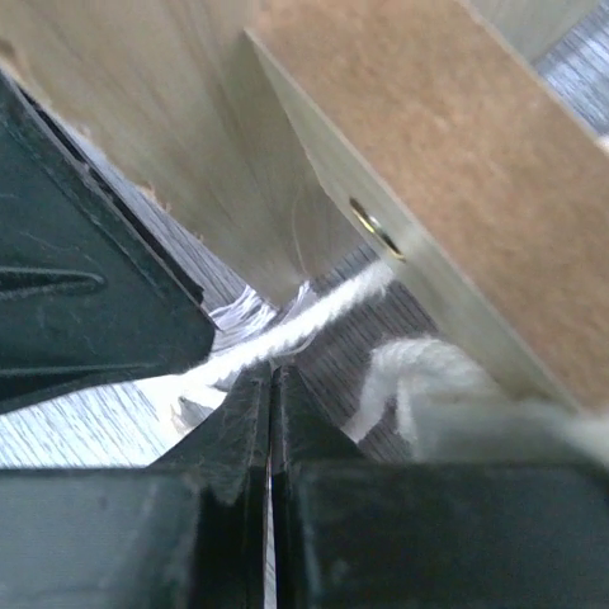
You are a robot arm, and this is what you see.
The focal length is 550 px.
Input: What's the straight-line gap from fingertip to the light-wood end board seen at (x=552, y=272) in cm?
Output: roughly 11.7 cm
